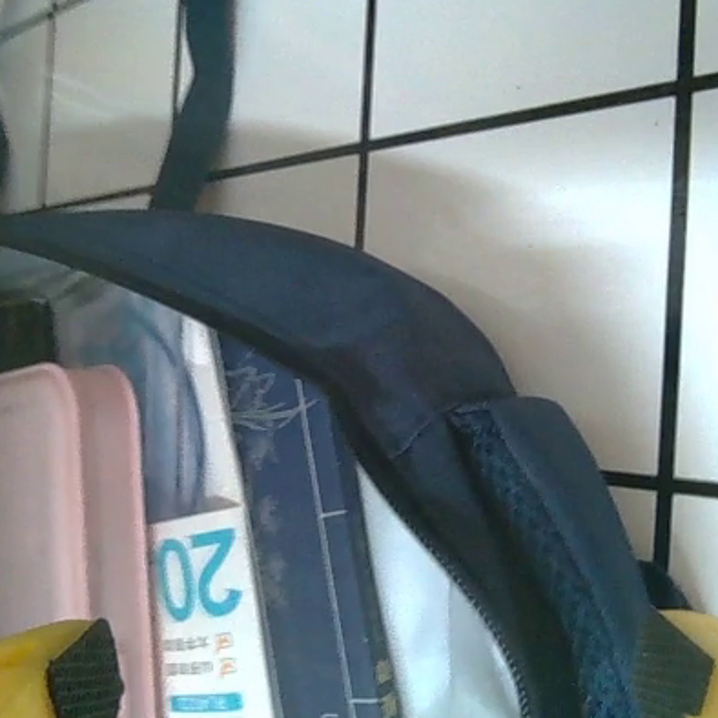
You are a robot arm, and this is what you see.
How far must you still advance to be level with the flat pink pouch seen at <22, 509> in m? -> 0.120 metres
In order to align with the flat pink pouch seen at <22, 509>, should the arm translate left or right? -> left
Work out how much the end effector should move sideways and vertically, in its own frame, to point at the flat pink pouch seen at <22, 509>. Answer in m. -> left 0.110 metres, then down 0.065 metres
